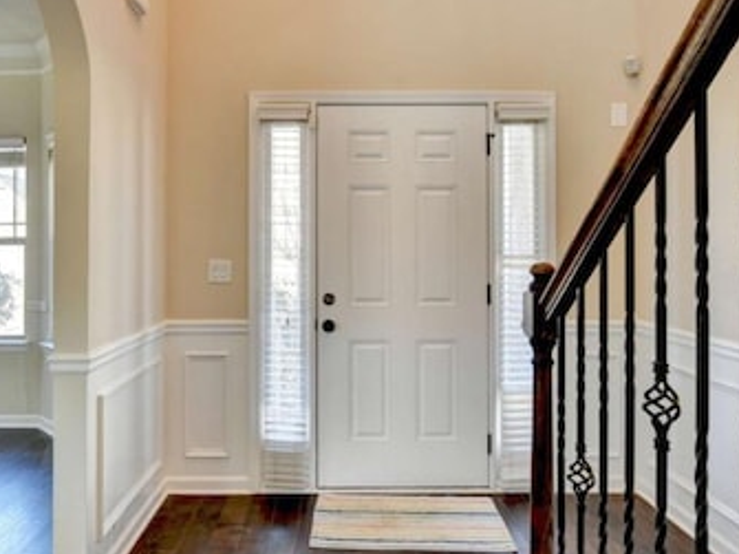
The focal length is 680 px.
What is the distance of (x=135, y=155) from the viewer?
3.02 m

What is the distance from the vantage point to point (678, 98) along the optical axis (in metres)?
0.93

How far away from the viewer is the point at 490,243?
3.60 m

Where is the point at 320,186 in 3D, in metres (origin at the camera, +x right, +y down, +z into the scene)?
(-0.26, -0.48, 3.57)

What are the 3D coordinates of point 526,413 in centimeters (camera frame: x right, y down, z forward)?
(82, 72, 362)

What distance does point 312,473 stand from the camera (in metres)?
3.62

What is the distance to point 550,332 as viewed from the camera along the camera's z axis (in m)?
1.51

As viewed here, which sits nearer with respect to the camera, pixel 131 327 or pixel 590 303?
pixel 131 327

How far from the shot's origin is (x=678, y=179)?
314 centimetres

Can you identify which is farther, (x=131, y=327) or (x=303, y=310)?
(x=303, y=310)

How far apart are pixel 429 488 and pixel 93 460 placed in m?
1.78

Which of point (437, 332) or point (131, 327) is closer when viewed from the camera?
point (131, 327)

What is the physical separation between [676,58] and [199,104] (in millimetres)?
2975

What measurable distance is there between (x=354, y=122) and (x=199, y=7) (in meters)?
1.01

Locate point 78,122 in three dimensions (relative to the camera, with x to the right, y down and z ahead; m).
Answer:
(-1.05, -0.56, 2.41)

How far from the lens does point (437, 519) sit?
3.27 m

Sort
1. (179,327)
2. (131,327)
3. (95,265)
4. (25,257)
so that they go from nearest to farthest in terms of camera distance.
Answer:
(95,265)
(131,327)
(179,327)
(25,257)

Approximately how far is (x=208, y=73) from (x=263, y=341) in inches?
56.4

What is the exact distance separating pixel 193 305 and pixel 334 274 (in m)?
0.76

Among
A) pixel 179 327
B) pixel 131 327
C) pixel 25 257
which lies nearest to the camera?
pixel 131 327

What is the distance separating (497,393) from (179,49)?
2459mm

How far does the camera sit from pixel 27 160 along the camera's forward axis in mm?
4769

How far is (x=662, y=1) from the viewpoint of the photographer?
3.32 meters
